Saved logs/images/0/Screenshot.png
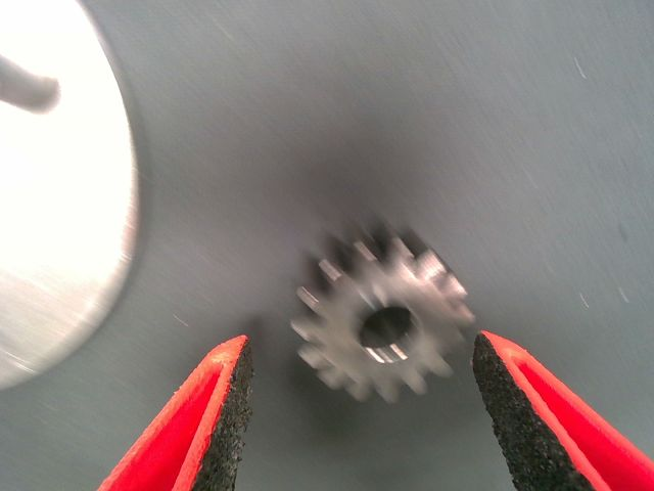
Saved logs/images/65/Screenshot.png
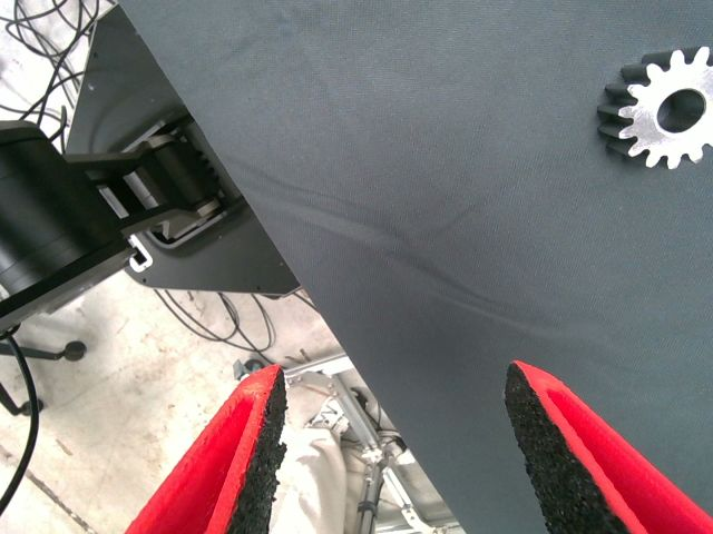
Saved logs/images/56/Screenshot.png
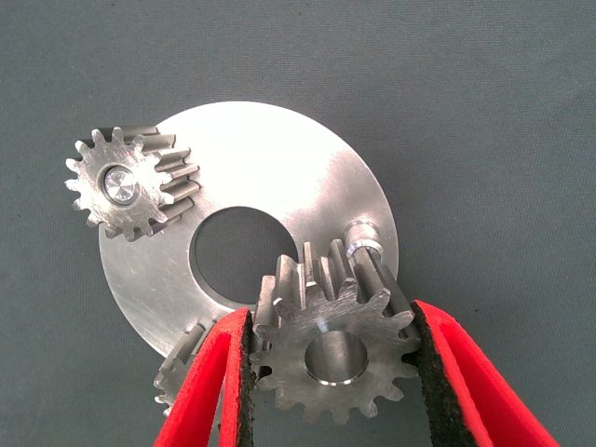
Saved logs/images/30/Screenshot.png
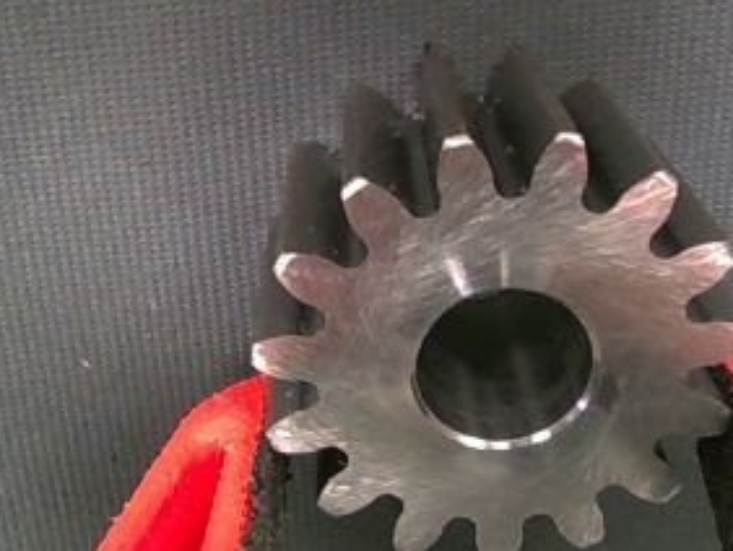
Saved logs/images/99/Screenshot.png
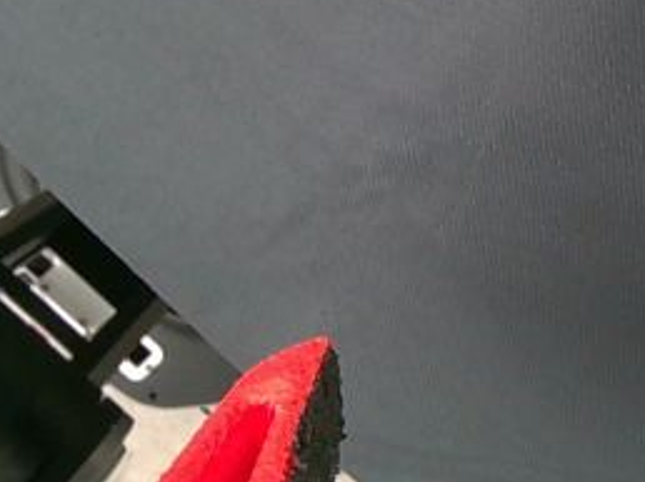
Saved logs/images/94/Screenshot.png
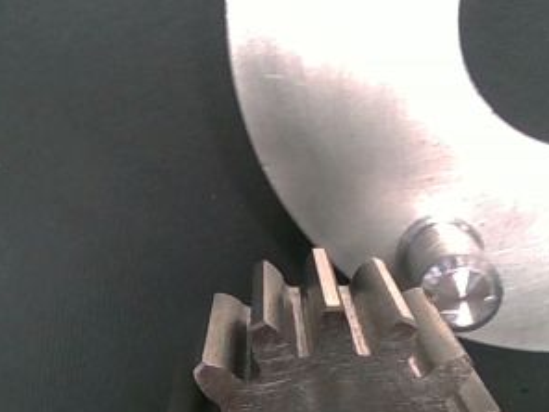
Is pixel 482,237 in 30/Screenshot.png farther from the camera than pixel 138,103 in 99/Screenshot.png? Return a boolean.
false
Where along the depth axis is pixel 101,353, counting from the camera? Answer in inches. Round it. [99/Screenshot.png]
25 in
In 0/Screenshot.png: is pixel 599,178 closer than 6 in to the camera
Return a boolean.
true
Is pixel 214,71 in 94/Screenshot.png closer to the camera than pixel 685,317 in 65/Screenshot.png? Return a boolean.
true
